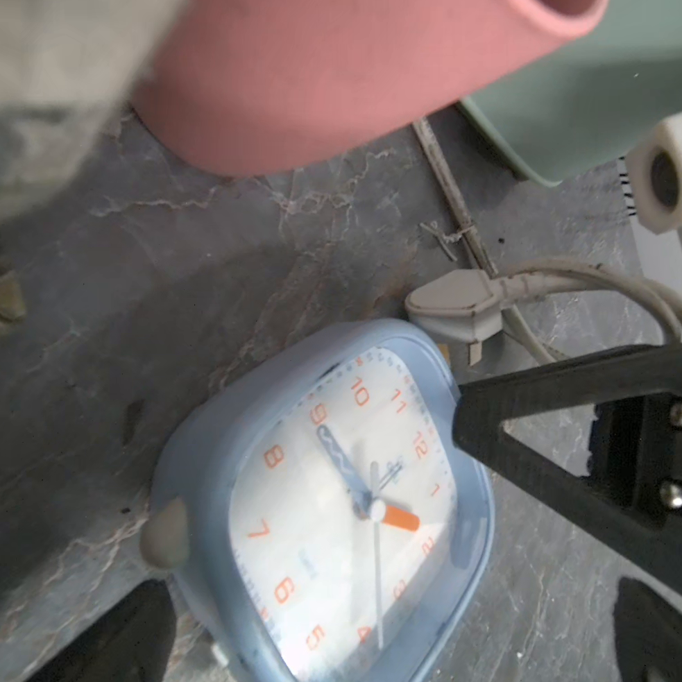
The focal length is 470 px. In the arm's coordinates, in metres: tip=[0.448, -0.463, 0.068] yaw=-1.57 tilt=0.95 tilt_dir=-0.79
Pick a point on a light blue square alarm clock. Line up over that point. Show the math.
Light blue square alarm clock: at (322, 525)
Going straight down, the gripper lands at: (301, 558)
Offset right in the image ~ 0.006 m
Offset up in the image ~ 0.007 m
Image right, in the arm's axes = (cos(yaw), sin(yaw)) = (cos(-1.57), sin(-1.57)) = (0.001, -1.000)
Image up, in the arm's axes = (-sin(yaw), cos(yaw)) = (1.000, 0.001)
Move = offset right * image right + offset up * image up = 0.006 * (0.001, -1.000) + 0.007 * (1.000, 0.001) = (0.007, -0.006) m
Target = tip + move = (0.448, -0.463) + (0.007, -0.006) = (0.455, -0.469) m
Length of the move = sqrt(0.007**2 + (-0.006)**2) = 0.009 m
Lined up to begin with (within 0.02 m)? 0.009 < 0.02, so yes
